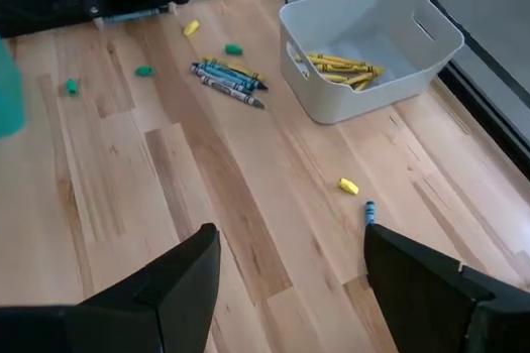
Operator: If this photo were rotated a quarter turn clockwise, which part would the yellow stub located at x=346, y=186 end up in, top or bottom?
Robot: Bottom.
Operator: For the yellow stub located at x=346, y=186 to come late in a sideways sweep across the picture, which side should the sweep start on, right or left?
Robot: Left.
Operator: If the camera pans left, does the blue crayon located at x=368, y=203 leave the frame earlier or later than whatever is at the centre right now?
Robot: Earlier.
